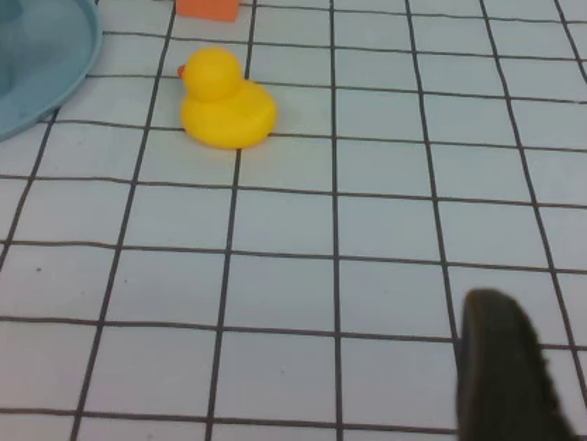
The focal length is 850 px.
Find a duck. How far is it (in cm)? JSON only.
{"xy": [228, 113], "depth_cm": 43.6}
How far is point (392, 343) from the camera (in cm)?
35.8
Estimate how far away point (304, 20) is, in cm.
53.9
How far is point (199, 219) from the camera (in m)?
0.403
